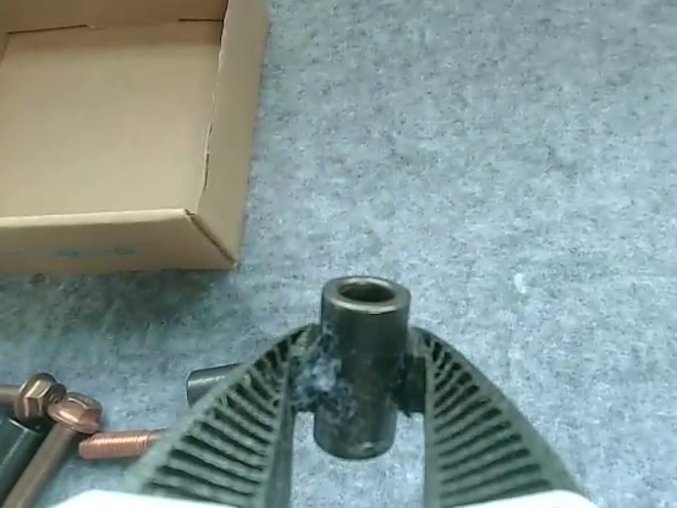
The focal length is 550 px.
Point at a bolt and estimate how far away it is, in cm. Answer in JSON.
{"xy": [29, 398], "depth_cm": 21.4}
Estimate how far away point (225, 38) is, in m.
0.234
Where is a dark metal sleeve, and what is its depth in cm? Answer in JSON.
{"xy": [358, 338], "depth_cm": 10.7}
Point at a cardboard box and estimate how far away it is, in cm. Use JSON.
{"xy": [125, 45], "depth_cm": 30.0}
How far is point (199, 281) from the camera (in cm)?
24.5
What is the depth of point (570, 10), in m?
0.291
